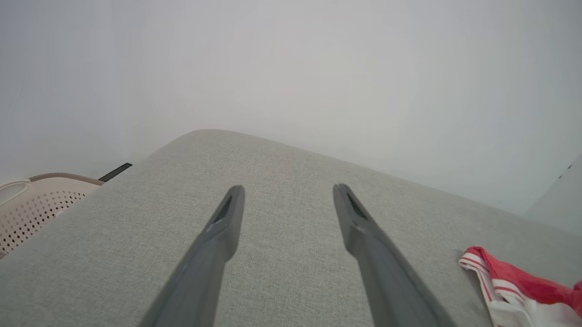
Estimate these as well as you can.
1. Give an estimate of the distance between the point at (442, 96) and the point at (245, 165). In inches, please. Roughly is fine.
About 17 inches, straight-line.
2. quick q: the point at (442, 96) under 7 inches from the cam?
no
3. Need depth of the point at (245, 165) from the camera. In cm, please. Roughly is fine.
It's about 36 centimetres away.
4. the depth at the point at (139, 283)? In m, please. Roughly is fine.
Depth: 0.19 metres.
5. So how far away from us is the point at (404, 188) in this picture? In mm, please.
I'd estimate 368 millimetres.
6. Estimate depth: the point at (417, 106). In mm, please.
Around 476 millimetres.
